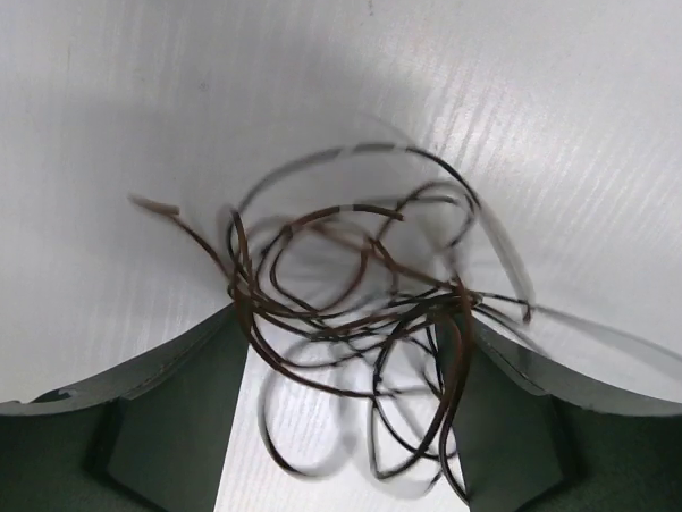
**the camera and the spot at (x=541, y=66) less than 20 centimeters apart? Return a boolean.**
True

**Distance from camera to the spot at (x=508, y=335) minus distance to the spot at (x=673, y=81): what is it (centimetres)?**
About 3.5 centimeters

**I'm wondering how far the spot at (x=541, y=66) is from the spot at (x=106, y=116). Give it in centimetres.**
About 12.1 centimeters

**For the spot at (x=403, y=370) and the spot at (x=106, y=116), how much farther from the camera is the first (centimetres)?**
About 4.4 centimeters

**Give me the direct distance from the spot at (x=387, y=215) to the spot at (x=403, y=370). Give it in centimetres.**
About 6.2 centimeters

